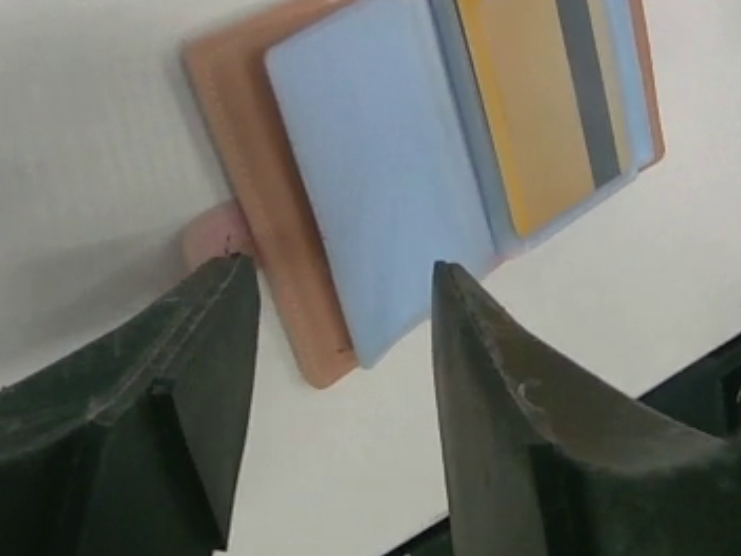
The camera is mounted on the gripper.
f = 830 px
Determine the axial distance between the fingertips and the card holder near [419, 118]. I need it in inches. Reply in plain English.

Only counting the approach direction, the card holder near [419, 118] is forward of the fingertip plane by 3.1 in.

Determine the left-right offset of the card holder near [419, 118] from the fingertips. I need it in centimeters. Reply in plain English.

The horizontal offset in the image from the tool tip to the card holder near [419, 118] is 1.9 cm right.

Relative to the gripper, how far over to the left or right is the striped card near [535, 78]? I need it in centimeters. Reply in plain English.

The lateral move that lines the hand up with the striped card near [535, 78] is 5.6 cm right.

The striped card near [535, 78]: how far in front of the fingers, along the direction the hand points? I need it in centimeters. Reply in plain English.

To be level with the striped card near [535, 78], the gripper must still advance 10.3 cm.

